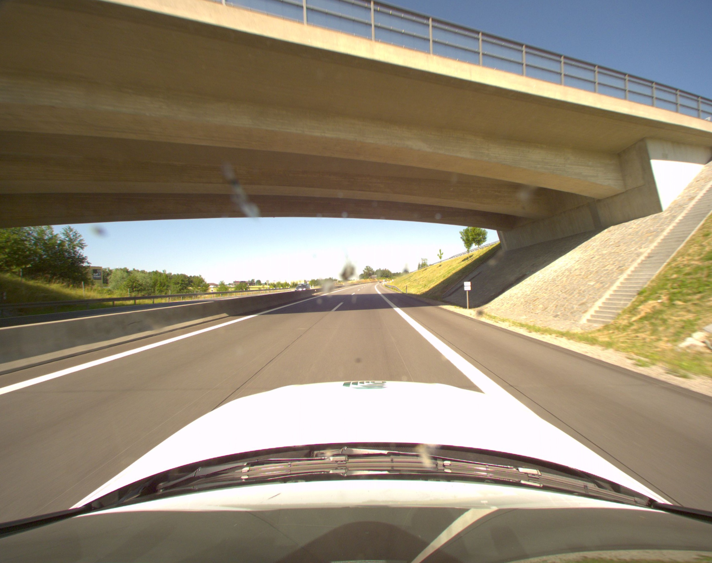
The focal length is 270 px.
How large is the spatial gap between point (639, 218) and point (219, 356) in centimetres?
2119

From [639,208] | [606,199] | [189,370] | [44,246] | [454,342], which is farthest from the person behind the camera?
[44,246]

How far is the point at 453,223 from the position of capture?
82.4ft

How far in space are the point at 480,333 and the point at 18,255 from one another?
35.8m

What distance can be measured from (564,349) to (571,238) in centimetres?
1771

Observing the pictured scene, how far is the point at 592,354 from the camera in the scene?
545 cm

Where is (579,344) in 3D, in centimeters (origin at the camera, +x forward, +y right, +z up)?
(638, 524, -152)

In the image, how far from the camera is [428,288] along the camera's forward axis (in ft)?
127

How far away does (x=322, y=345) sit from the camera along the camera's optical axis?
647 centimetres

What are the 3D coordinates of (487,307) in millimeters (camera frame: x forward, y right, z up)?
(17543, 8306, -1779)

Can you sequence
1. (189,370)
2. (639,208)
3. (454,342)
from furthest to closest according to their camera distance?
1. (639,208)
2. (454,342)
3. (189,370)

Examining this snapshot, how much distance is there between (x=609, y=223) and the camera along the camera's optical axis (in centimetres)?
1672

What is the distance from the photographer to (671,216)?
12716 mm

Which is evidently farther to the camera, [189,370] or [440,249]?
[440,249]

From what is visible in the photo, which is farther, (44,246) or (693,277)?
(44,246)

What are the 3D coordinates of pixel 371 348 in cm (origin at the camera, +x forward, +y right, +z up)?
(611, 24, -156)

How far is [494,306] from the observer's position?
56.1 feet

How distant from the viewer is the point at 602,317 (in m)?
9.95

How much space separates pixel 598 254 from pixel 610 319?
6448mm

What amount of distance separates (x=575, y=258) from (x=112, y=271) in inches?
3757

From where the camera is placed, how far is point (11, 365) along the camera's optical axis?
15.8ft

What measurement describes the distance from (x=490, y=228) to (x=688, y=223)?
16057 mm

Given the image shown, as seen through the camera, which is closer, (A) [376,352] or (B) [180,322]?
(A) [376,352]
